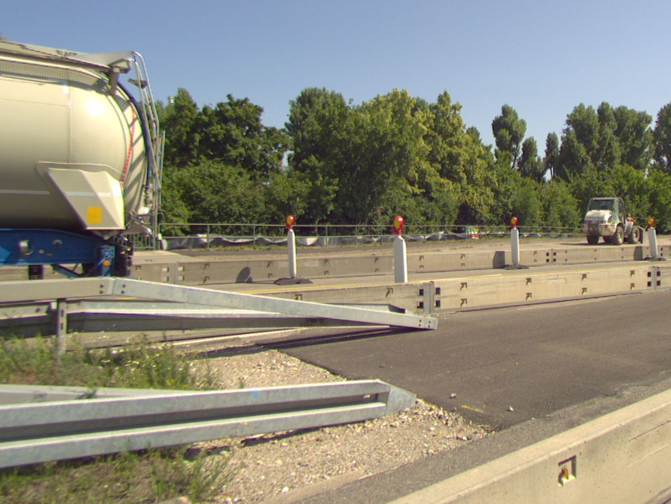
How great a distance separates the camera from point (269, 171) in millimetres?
33969

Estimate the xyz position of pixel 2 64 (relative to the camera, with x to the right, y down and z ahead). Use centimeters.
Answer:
(-453, -250, 850)

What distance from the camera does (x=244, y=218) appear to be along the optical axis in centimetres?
2624

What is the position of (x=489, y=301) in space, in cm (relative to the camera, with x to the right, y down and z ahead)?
(265, 83, 982)

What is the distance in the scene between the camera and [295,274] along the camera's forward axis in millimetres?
14489

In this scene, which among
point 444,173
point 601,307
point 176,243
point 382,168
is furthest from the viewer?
point 444,173

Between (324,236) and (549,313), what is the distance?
61.5 ft

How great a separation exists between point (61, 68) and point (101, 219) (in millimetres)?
2185

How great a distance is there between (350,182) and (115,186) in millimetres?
22269

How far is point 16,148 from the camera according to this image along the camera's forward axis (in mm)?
8265

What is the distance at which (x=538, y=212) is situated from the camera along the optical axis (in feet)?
152

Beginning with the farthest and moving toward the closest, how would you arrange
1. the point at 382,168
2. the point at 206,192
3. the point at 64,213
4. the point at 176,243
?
the point at 382,168 → the point at 206,192 → the point at 176,243 → the point at 64,213

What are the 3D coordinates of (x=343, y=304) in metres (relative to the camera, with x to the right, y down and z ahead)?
(0.11, 0.61, 7.13)

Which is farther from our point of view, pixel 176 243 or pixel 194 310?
pixel 176 243

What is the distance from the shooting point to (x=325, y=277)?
1499cm

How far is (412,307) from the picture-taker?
9.15 metres

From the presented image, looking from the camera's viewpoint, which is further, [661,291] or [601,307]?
[661,291]

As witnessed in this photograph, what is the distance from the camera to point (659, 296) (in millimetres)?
10949

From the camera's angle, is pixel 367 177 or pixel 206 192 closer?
pixel 206 192

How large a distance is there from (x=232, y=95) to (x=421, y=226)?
43.6 feet

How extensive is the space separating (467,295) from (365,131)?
2120 cm

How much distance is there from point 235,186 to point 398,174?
31.4 feet

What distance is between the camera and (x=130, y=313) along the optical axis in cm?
610
